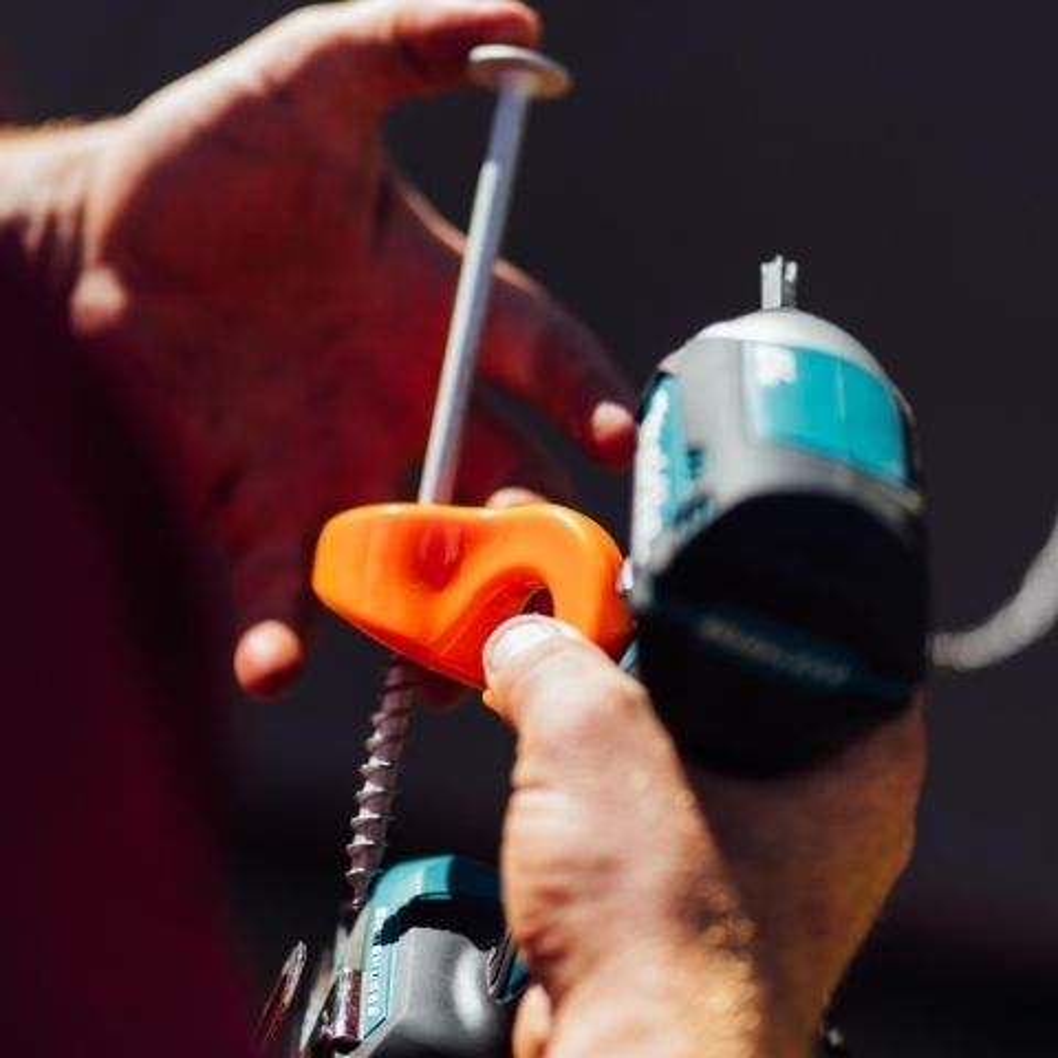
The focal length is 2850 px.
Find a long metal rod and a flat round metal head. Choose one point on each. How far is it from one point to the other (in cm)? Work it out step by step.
Long metal rod: at (452, 417), depth ≈ 53.6 cm
Flat round metal head: at (519, 69), depth ≈ 55.1 cm
Difference in the image plane ≈ 6.9 cm
Depth difference = 55.1 - 53.6 = 1.5 cm
Total distance = √(difference in the image plane² + depth difference²) = √(6.9² + 1.5²) = 7.1 cm
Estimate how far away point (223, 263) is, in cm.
62.8
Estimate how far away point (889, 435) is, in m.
0.397
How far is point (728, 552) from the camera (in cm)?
38.6
